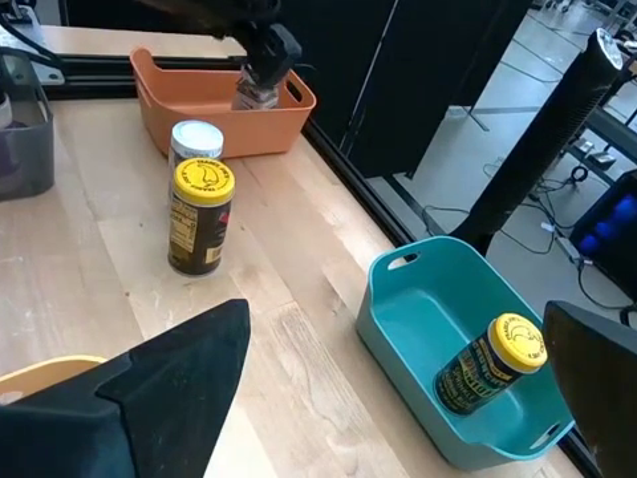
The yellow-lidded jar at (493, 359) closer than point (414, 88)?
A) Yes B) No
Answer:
A) Yes
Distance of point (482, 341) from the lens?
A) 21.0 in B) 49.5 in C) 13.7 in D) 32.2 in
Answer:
C) 13.7 in
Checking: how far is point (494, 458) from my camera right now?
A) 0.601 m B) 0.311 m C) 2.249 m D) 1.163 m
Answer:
B) 0.311 m
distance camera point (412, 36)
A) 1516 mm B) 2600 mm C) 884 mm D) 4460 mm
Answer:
A) 1516 mm
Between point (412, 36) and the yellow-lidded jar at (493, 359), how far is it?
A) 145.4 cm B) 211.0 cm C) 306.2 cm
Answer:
A) 145.4 cm
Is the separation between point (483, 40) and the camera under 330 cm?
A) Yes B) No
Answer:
A) Yes
